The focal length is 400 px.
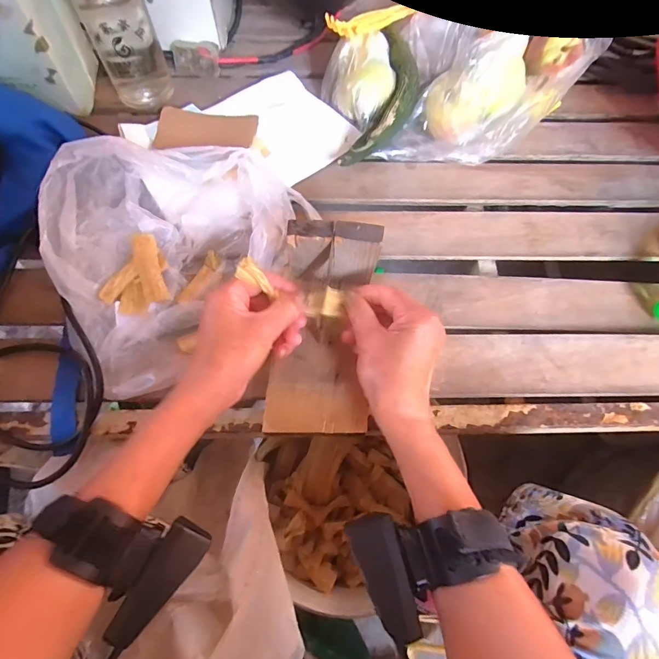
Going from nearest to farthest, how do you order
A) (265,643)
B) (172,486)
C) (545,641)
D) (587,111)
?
1. (545,641)
2. (265,643)
3. (172,486)
4. (587,111)

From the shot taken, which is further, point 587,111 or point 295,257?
point 587,111

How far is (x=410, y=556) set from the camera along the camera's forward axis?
0.250 m

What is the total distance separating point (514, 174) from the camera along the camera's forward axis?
1.550ft

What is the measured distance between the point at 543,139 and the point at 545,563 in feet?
1.546

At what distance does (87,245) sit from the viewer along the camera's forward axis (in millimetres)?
363

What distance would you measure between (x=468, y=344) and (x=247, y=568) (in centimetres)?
26.3

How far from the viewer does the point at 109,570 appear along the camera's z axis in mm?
230

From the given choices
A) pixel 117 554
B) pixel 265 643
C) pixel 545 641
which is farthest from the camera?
pixel 265 643

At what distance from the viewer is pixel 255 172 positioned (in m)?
0.394

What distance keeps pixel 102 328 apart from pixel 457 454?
0.381m

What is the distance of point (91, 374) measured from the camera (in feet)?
1.125

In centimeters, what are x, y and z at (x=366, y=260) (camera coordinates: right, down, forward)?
(3.1, -5.8, 33.4)

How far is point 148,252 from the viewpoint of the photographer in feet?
1.230

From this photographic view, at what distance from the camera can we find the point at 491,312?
1.296 feet

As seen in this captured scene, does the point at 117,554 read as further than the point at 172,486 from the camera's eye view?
No

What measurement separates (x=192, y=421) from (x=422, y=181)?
1.184 feet

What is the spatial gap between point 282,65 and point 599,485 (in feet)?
2.306

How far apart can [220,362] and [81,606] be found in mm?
152

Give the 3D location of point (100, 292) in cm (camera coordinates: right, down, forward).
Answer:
(-20.8, -3.4, 36.1)

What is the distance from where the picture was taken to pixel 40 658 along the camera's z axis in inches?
7.79

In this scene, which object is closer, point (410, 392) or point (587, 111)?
point (410, 392)

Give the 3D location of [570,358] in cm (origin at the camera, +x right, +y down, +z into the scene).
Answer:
(22.7, 2.7, 37.5)
